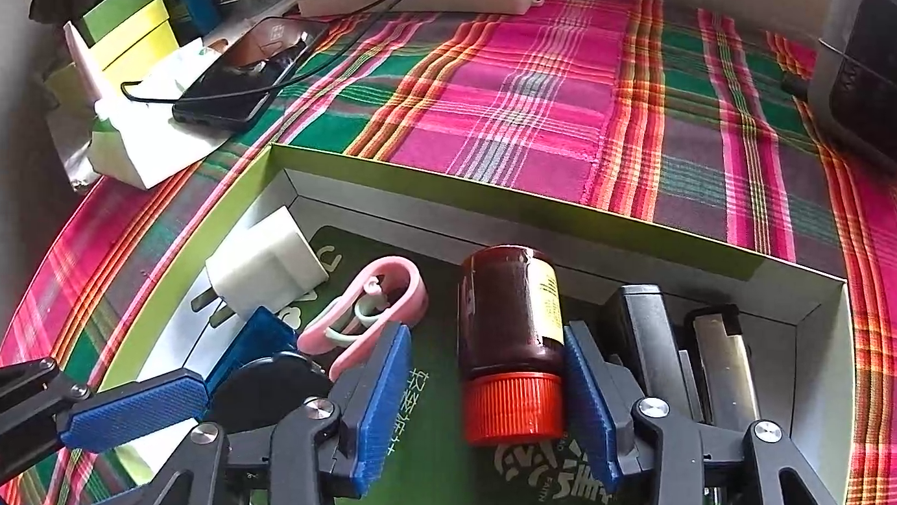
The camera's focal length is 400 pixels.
Query: Width of the brown bottle greater than 10 mm?
[1] Yes
[2] No
Result: 1
Query: Identify the one closer to the camera: the brown bottle or the plaid cloth @ [622, 102].
[1] the plaid cloth
[2] the brown bottle
Result: 2
